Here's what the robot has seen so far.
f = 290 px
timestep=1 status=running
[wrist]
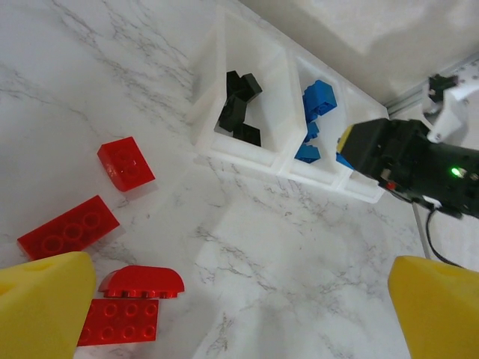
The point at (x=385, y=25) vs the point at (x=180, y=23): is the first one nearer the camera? no
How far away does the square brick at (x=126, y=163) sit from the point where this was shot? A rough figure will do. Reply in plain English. 27 cm, roughly.
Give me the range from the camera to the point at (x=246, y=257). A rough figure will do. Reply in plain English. It's 34 cm away.
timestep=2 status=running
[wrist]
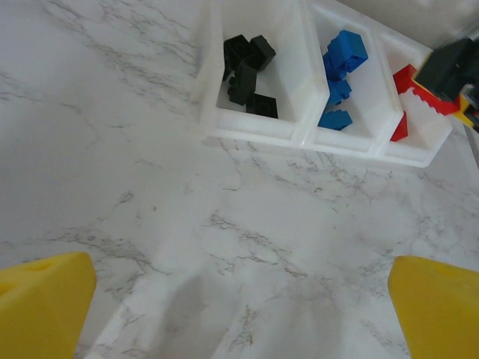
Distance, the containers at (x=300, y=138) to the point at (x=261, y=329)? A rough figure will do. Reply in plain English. About 20 cm apart.
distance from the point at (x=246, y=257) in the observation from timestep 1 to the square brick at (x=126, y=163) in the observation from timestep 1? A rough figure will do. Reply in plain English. Looks like 17 cm.
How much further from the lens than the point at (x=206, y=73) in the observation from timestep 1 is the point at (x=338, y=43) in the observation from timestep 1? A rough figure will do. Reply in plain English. 29 cm behind.
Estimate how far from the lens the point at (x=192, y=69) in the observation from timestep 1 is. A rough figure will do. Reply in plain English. About 40 cm from the camera.
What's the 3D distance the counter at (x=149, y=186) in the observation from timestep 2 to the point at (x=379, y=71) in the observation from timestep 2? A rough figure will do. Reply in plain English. Roughly 32 cm in a straight line.
